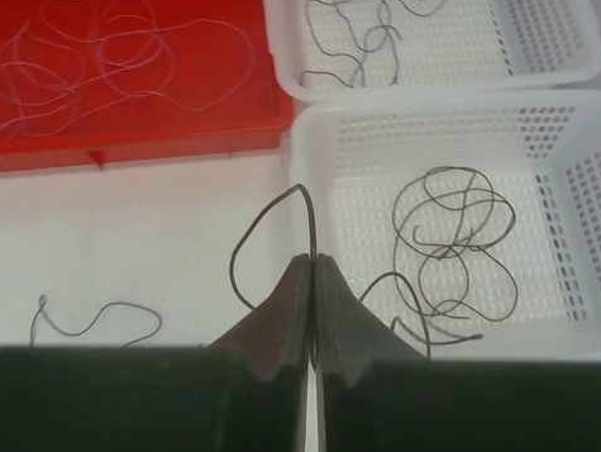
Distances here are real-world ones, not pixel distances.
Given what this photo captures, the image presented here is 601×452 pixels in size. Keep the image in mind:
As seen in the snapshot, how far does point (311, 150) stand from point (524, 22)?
35.3 cm

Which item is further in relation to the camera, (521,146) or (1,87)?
(1,87)

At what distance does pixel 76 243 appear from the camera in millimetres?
545

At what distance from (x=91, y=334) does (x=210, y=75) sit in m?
0.332

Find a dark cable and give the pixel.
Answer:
[232,270]

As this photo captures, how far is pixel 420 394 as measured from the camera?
3.1cm

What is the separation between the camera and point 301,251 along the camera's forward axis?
0.531 metres

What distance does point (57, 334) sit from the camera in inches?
20.18

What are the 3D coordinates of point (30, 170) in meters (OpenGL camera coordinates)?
(-0.312, 0.065, -0.573)

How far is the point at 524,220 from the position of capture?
550 mm

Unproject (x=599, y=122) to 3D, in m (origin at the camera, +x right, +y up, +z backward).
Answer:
(0.312, 0.109, -0.498)

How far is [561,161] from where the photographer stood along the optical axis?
0.555 metres

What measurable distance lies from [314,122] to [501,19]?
13.91 inches

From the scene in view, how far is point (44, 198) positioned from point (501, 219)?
1.701 ft

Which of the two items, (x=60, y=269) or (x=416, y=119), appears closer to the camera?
(x=416, y=119)

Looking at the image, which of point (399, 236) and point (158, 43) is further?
point (158, 43)

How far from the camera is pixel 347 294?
10.9 centimetres

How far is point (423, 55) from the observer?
0.622m
